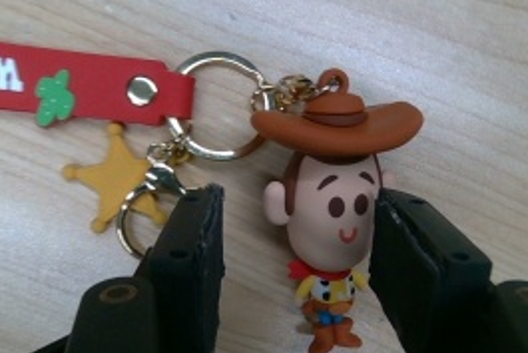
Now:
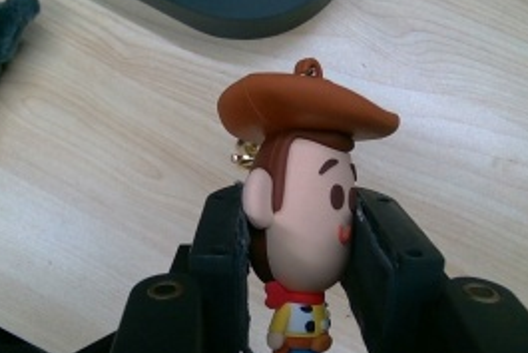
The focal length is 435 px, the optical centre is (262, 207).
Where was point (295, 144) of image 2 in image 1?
moved
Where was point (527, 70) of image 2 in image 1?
out of view
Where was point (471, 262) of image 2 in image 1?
hidden
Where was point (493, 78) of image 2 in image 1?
out of view
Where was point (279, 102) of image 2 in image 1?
moved
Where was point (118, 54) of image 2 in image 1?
out of view
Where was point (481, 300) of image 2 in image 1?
on the gripper
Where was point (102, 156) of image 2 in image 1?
out of view
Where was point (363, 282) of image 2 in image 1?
on the gripper
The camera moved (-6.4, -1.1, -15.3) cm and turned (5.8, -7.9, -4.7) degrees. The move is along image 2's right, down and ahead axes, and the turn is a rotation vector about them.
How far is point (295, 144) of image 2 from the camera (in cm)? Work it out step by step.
In image 1: it moved, so can't triangulate
Depth by eye ≈ 9.4 cm
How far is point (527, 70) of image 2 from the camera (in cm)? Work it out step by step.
In image 1: out of view, so can't triangulate
Depth by eye ≈ 27.6 cm
